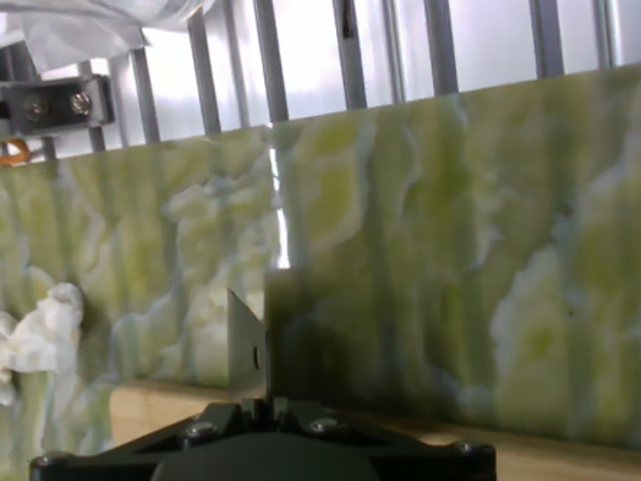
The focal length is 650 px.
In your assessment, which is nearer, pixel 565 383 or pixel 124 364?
pixel 565 383

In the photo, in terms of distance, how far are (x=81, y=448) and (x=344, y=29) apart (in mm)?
303

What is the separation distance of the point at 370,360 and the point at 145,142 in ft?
0.54

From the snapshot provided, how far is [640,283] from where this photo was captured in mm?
254

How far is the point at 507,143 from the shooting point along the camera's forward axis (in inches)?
10.45

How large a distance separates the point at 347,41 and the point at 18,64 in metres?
0.21

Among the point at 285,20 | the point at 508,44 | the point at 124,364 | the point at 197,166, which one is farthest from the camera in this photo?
the point at 124,364

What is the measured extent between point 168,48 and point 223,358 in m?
0.17

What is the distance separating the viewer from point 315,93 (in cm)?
29.9

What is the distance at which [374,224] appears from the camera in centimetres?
29.7

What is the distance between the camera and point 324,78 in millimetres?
296

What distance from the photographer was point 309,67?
29.8 cm

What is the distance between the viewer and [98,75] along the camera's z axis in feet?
1.14

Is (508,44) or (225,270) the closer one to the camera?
(508,44)

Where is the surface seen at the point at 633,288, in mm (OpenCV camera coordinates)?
(117, 18, 256)

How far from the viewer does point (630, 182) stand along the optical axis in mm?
250

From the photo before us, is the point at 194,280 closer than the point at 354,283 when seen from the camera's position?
No

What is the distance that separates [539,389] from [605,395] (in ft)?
0.08

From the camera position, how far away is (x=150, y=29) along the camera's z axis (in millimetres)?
333

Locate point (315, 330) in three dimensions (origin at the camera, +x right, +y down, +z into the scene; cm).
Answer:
(-0.3, 4.4, 32.0)

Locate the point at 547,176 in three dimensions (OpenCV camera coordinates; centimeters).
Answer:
(8.8, -2.5, 26.1)

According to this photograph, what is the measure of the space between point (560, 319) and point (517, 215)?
45 millimetres

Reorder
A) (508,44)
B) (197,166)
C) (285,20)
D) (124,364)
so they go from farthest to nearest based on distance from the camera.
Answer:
(124,364)
(197,166)
(285,20)
(508,44)
